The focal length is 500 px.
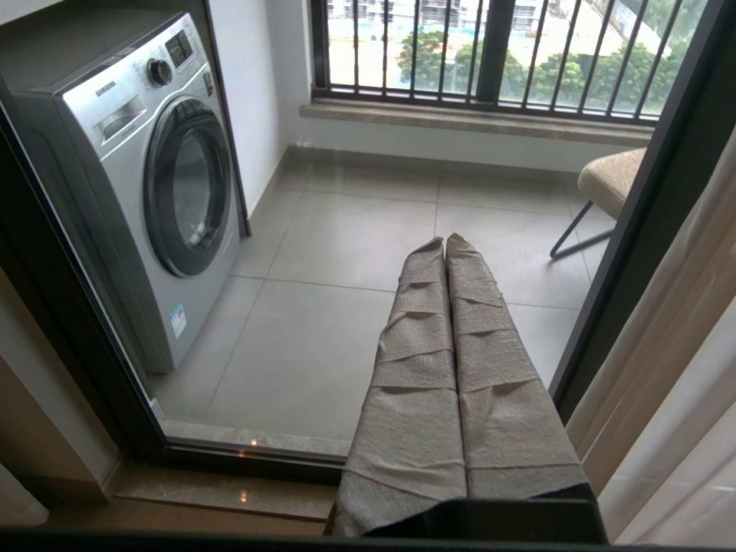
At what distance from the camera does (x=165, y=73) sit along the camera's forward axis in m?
1.178

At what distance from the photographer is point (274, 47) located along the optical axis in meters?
1.961

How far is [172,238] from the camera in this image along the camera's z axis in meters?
1.257

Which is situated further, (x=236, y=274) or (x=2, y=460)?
(x=236, y=274)

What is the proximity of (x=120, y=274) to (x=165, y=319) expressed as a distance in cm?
17.2

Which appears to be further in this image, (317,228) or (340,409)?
(317,228)

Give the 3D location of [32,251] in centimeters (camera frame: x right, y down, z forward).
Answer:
(-51.6, -3.7, 80.7)

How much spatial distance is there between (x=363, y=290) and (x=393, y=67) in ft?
3.347

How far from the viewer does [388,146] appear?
2.198m

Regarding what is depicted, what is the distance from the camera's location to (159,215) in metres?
1.187

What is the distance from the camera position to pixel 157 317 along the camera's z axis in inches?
50.18

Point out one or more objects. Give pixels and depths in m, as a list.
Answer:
- washing machine (148,177): 1.137 m

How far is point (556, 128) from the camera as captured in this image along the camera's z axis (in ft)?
6.717

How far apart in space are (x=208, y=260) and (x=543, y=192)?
1.406m

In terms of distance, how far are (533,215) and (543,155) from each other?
0.332 metres

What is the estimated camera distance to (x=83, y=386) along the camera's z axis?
1.037 m

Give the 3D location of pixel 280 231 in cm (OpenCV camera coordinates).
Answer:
(-31.7, -16.3, 189.4)
